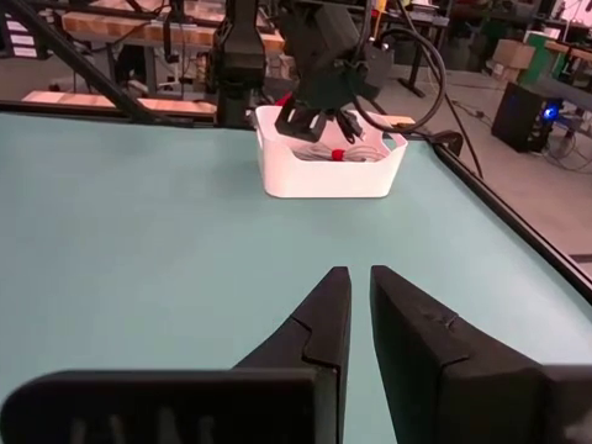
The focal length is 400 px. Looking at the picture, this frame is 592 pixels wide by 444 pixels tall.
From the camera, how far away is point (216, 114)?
2.268 ft

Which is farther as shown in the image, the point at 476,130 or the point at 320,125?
the point at 476,130

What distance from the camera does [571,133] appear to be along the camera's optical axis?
341.3 cm

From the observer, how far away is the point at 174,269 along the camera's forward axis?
392 mm

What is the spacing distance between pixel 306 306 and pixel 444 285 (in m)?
0.365

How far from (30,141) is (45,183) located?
139 millimetres

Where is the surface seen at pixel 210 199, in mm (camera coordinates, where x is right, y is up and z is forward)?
(-105, 29, 511)

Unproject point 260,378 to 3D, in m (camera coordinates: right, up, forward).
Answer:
(-0.003, -0.013, 0.035)

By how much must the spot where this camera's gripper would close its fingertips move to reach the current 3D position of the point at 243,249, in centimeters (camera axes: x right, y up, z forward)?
(-7.3, -1.1, 32.0)

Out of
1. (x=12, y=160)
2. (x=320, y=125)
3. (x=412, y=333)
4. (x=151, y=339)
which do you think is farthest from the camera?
(x=12, y=160)

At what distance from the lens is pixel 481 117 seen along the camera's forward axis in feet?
13.254

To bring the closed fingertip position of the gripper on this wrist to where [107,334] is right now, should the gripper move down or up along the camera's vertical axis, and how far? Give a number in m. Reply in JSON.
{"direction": "down", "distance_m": 0.069}

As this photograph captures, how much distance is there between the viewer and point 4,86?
0.717m

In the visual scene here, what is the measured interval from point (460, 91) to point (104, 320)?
16.781 ft

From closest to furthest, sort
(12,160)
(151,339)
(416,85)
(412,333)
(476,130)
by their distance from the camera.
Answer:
1. (412,333)
2. (151,339)
3. (12,160)
4. (476,130)
5. (416,85)

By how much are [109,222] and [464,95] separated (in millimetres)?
4897

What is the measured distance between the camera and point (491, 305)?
38.8cm

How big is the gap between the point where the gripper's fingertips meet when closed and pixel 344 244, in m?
0.348

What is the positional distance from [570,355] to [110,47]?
5.570 ft

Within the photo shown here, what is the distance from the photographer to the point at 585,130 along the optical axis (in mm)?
3234

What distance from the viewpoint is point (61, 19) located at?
4.927 feet

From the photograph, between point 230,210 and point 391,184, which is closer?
point 230,210

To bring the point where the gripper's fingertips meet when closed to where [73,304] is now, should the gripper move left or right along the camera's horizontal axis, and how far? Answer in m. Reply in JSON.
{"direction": "left", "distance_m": 0.202}

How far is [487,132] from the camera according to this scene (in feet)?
12.050

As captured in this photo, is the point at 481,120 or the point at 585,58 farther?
the point at 481,120

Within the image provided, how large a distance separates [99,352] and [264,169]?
0.946 feet

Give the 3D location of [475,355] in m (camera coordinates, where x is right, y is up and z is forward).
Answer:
(0.028, -0.021, 0.060)
